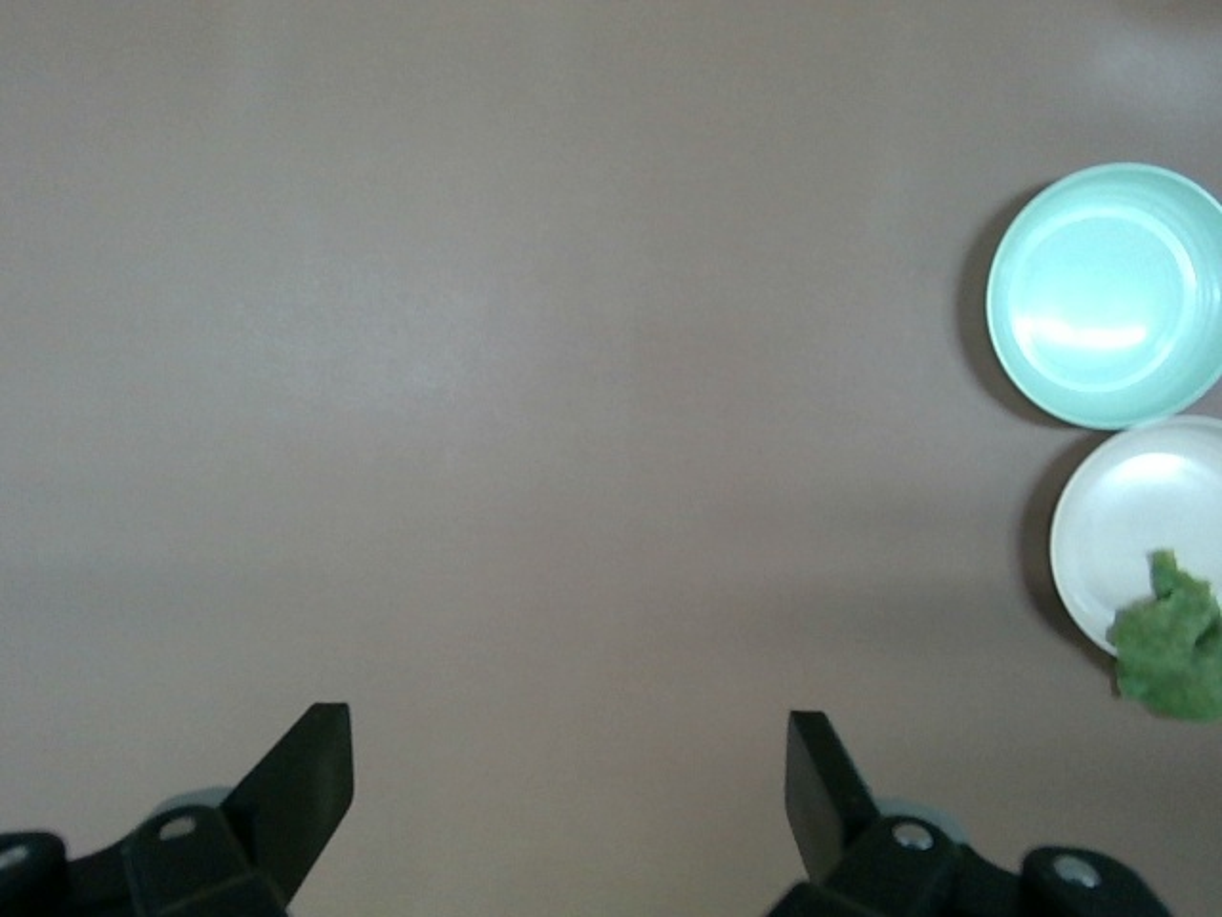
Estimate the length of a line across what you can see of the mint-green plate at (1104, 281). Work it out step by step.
Physical size ~ 20.0 cm
Edges: (1104, 165), (1104, 428)
Size in pixels = 428 - 165 = 263 px
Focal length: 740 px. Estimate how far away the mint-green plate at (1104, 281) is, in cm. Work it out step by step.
Distance from the camera = focal length * physical size / size in pixels = 740 * 20.0 / 263 = 56.3 cm
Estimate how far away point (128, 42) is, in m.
0.590
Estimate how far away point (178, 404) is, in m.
0.612
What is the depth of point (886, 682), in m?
0.613
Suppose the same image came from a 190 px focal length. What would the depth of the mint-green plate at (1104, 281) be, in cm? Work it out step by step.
Distance from the camera = focal length * physical size / size in pixels = 190 * 20.0 / 263 = 14.4 cm
